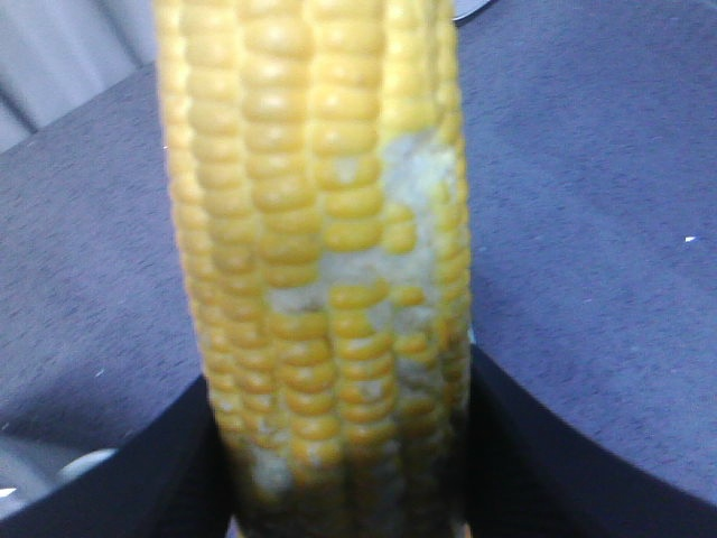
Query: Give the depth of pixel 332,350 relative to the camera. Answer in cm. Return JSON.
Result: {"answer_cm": 8.0}
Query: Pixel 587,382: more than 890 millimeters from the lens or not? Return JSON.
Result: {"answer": false}
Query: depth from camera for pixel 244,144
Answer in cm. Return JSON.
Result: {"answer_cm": 7.2}
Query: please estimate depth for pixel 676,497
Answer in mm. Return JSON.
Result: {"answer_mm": 64}
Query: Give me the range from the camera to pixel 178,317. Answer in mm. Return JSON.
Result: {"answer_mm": 434}
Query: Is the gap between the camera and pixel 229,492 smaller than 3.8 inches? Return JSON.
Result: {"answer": true}
